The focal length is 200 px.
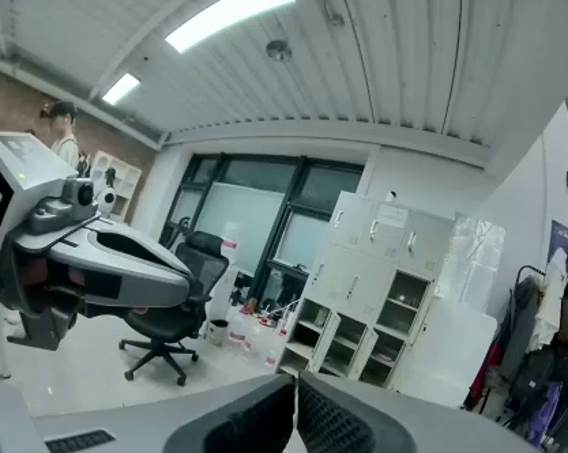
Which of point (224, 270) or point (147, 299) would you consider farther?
point (224, 270)

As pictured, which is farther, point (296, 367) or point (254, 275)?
point (254, 275)

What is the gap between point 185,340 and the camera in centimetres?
192.5

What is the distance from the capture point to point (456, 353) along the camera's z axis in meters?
0.94

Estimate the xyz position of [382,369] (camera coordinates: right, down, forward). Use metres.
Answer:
(0.841, 1.188, 1.367)

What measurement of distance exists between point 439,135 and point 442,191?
0.64m

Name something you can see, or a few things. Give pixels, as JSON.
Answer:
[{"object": "lockers", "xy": [387, 309]}]

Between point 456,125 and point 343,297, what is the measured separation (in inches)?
81.77

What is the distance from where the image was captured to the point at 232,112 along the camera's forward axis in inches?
124.70

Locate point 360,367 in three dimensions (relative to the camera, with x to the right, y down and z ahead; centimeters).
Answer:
(49.3, 89.6, 107.0)

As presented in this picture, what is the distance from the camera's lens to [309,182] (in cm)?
295.6

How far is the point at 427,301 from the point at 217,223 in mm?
3233

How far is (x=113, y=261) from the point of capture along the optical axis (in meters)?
0.13

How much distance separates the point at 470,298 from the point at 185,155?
17.115 ft

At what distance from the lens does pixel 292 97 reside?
2.46m

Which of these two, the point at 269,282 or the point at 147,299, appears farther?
the point at 269,282

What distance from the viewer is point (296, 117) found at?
279.1 centimetres

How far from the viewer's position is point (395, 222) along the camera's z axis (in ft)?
4.86
